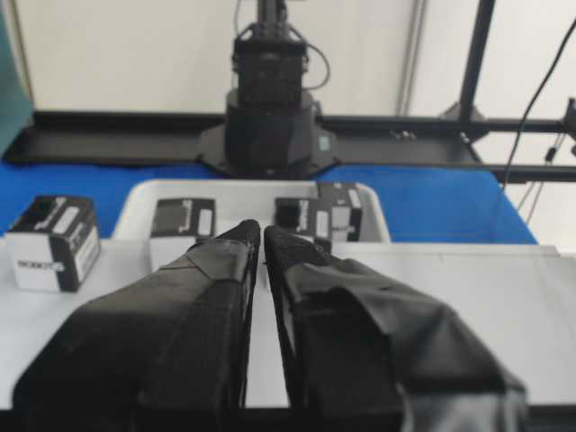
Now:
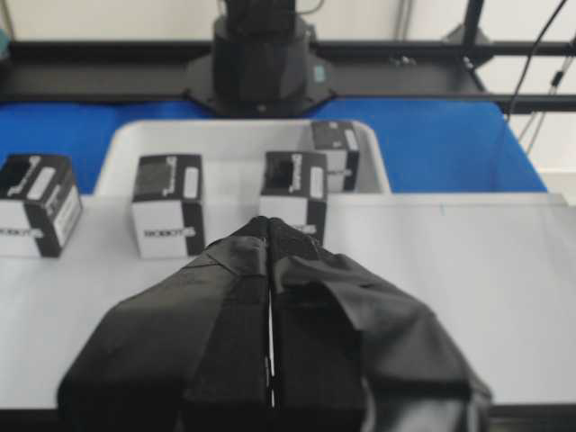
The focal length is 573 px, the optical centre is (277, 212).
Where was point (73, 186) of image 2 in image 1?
[94, 227]
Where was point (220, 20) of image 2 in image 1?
[232, 92]
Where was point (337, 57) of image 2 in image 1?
[341, 130]
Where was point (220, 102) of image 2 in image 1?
[231, 166]
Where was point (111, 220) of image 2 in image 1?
[127, 260]
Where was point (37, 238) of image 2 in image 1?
[58, 272]
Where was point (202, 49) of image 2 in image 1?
[215, 121]
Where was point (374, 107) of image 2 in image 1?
[376, 174]
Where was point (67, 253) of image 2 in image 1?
[84, 288]
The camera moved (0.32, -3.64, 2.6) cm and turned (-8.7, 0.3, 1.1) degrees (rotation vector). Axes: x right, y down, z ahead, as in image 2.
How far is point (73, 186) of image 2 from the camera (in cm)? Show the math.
In image 1: (94, 227)
Lens distortion: small
Corrected for the turn = (94, 227) rotated by (8.7, -0.3, -1.1) degrees = (89, 143)
Shift in y = 143 - 186 = -43 px
Pixels from centre = 143 - 212 = -69 px
Depth = (focal length * move down - pixels from centre * move ahead) / shift = (573 * (-3.64) - (-69) * 2.6) / (-43) = (-2085.72 - (-179.4)) / (-43) = -1906.32 / (-43) = 44.3 cm
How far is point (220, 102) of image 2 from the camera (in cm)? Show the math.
In image 1: (231, 166)
Lens distortion: small
Corrected for the turn = (231, 166) rotated by (8.7, -0.3, -1.1) degrees = (225, 78)
Shift in y = 78 - 102 = -24 px
Pixels from centre = 78 - 212 = -134 px
Depth = (focal length * move down - pixels from centre * move ahead) / shift = (573 * (-3.64) - (-134) * 2.6) / (-24) = (-2085.72 - (-348.4)) / (-24) = -1737.32 / (-24) = 72.4 cm
